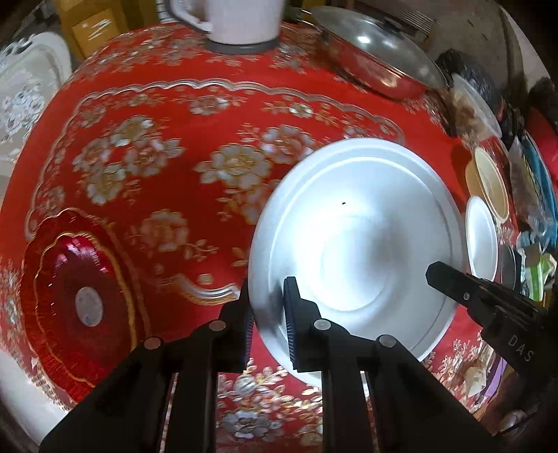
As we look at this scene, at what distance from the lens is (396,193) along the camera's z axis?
131 mm

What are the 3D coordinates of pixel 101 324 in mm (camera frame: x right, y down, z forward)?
(-175, 100, 157)

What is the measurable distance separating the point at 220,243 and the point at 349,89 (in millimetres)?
298

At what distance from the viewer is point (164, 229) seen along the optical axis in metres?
0.194

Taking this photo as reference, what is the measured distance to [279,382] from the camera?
0.557ft

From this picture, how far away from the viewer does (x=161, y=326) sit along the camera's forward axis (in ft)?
0.563

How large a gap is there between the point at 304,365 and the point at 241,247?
0.141m

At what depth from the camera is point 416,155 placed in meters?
0.109

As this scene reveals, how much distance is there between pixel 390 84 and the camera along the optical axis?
9.08 inches

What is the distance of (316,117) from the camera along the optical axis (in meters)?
0.244

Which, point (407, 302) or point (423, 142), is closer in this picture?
point (407, 302)

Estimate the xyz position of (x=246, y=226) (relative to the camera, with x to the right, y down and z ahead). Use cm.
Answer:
(-2.1, -0.2, 20.3)

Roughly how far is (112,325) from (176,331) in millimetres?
73

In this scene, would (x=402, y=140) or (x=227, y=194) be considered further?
(x=402, y=140)

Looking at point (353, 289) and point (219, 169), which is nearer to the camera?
point (353, 289)

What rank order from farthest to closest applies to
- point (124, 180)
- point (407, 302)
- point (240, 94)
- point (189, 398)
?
point (240, 94) → point (124, 180) → point (407, 302) → point (189, 398)

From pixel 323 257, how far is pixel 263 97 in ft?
0.726

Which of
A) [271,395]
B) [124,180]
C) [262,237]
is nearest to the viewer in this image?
[262,237]

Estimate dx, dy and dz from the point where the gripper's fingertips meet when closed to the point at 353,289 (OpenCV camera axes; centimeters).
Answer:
(6.4, 1.1, 1.9)

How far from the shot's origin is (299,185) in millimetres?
106

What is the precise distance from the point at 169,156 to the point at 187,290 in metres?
0.145

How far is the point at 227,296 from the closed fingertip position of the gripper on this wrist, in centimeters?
7.2

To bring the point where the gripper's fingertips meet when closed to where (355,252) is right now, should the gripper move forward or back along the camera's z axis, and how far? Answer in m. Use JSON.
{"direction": "forward", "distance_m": 0.020}

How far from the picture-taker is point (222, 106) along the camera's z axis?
23.5 centimetres

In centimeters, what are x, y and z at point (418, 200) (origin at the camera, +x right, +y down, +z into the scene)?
(10.6, -2.0, 12.5)

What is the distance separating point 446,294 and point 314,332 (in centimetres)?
10.7

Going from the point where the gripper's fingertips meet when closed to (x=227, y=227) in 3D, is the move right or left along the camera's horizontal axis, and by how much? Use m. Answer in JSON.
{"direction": "left", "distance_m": 0.038}
